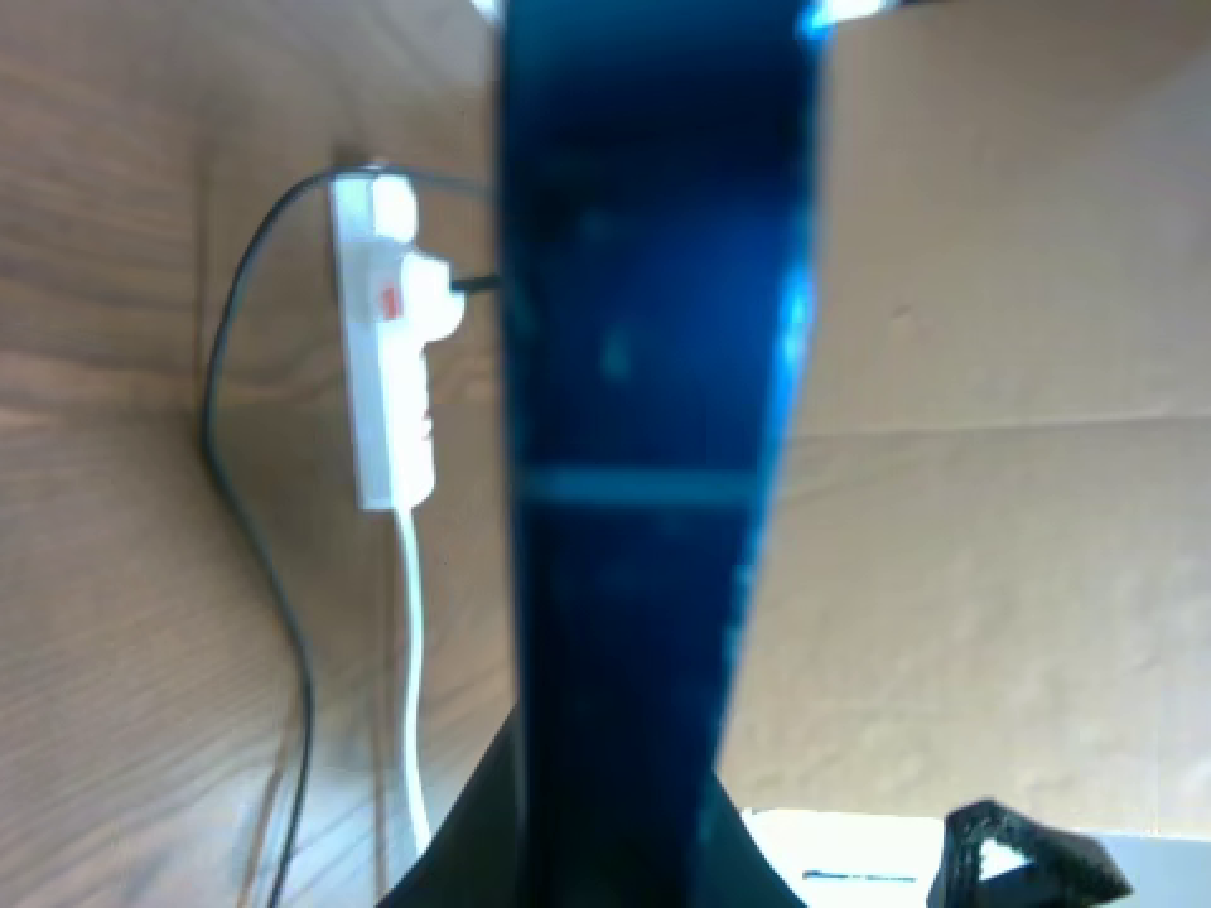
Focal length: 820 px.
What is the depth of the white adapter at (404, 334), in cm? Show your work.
Actual size: about 20.0 cm
Opposite edges: (389, 176), (420, 502)
Apparent size = sqrt((420 - 389)^2 + (502 - 176)^2) = 327 px
Distance = focal length * actual size / apparent size = 820 * 20.0 / 327 = 50.2 cm
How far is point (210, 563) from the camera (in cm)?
37.2
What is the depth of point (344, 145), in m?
0.498
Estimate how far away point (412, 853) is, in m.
0.549
